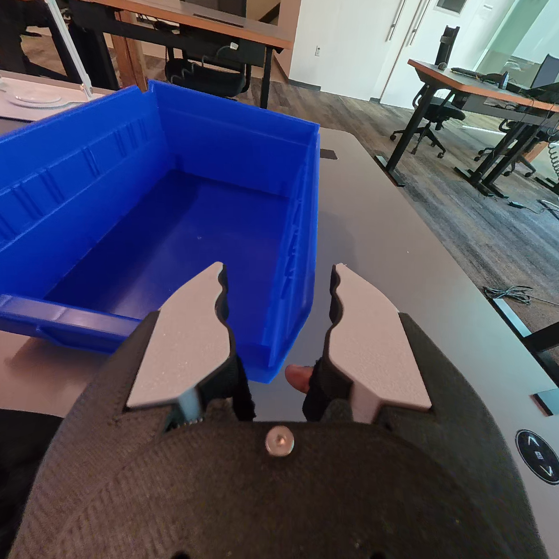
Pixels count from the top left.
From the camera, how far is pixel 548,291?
153.5 cm
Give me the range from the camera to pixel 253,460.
4.7 cm
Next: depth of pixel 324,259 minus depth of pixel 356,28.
-311.2 cm
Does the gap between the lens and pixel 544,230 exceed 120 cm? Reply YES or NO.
YES
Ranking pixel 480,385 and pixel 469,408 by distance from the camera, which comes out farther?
pixel 480,385
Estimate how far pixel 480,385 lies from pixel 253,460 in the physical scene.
26.4 cm
